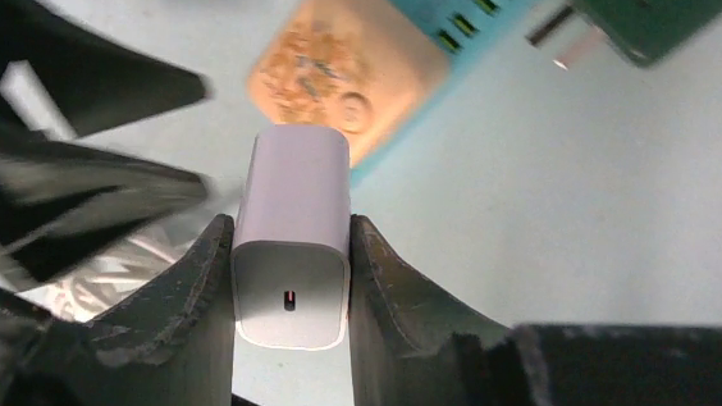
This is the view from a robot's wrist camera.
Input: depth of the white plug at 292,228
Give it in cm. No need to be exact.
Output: 12
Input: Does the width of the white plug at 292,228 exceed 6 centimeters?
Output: nope
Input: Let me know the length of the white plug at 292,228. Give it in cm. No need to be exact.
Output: 6
